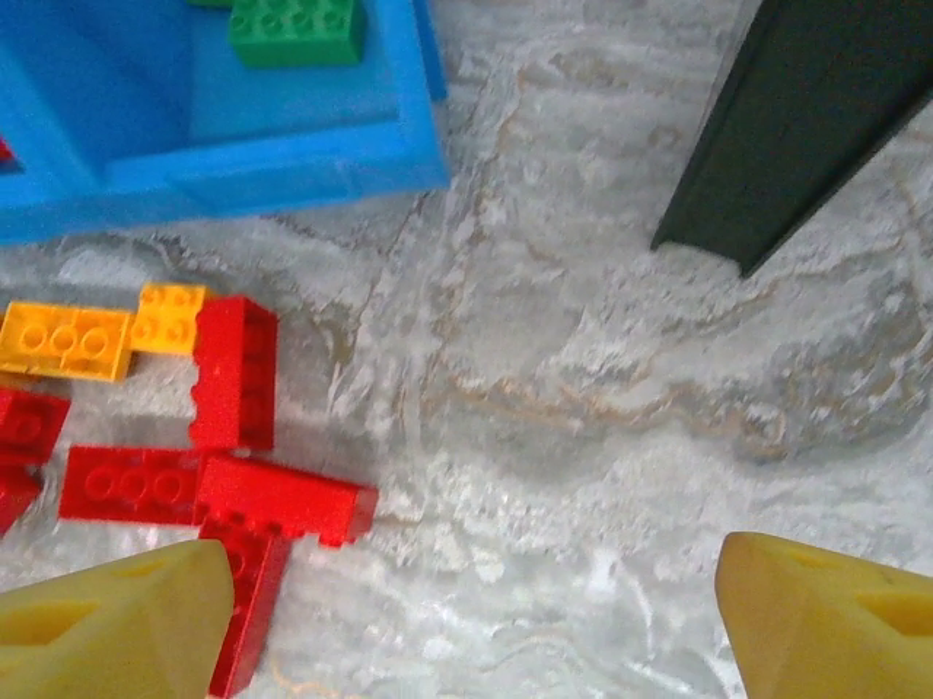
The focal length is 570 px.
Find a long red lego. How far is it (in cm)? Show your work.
Pixel: (238, 334)
Edge pixels: (231, 448), (237, 297)
Size in the image = sqrt((237 - 231)^2 + (448 - 297)^2) = 151 px
True size ≈ 6.3 cm
Depth = focal length * true size / size in the image = 570 * 6.3 / 151 = 23.8 cm
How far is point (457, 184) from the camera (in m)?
0.272
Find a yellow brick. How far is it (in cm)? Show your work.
Pixel: (164, 328)
Edge pixels: (169, 352), (173, 284)
Size in the image = sqrt((173 - 169)^2 + (352 - 284)^2) = 68 px
True size ≈ 3.2 cm
Depth = focal length * true size / size in the image = 570 * 3.2 / 68 = 26.8 cm
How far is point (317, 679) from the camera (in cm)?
23.2
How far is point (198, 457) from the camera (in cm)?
23.6
